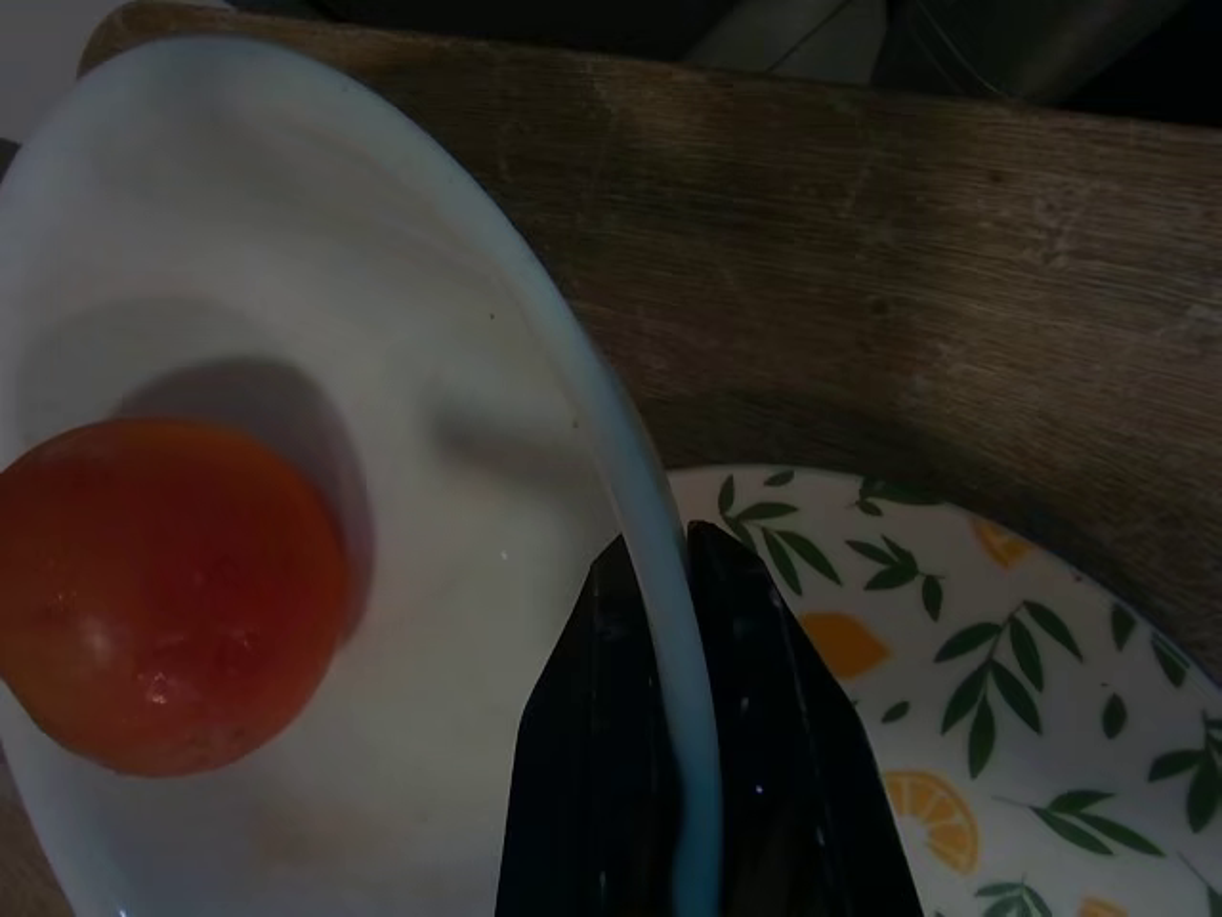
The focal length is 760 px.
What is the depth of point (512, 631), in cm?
13.5
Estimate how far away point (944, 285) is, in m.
0.172
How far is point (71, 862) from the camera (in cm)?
14.6
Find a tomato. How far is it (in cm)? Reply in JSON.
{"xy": [165, 593], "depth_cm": 11.6}
